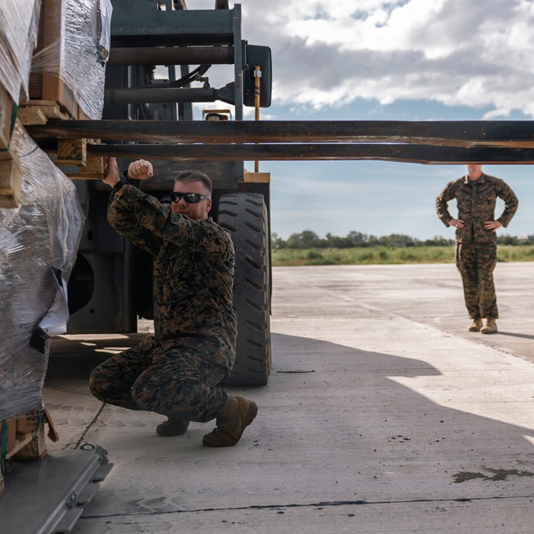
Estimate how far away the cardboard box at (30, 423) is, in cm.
249.0
